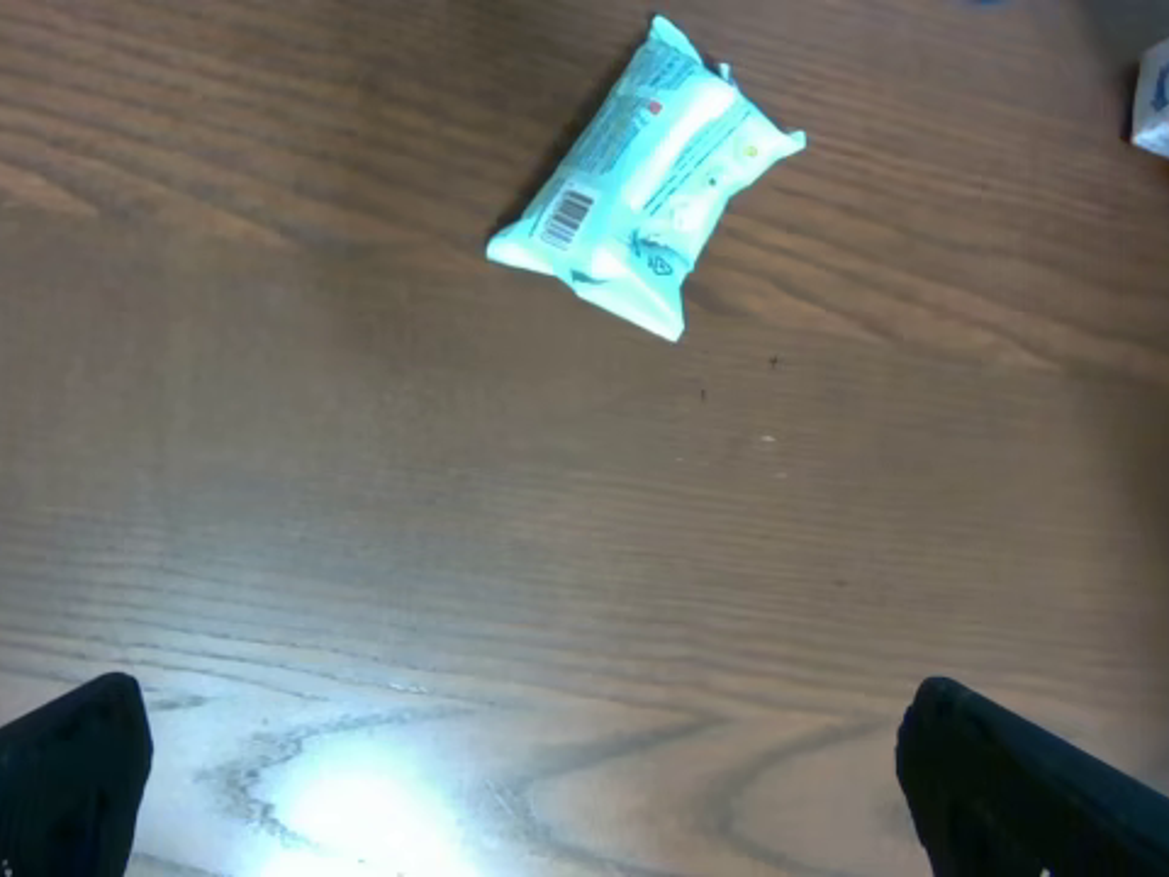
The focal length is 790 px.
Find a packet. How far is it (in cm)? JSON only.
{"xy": [678, 144], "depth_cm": 31.8}
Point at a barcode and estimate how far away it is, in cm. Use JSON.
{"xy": [575, 203], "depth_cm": 30.8}
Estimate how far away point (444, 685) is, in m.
0.330
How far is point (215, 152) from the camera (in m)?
0.313
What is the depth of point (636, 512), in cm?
34.9
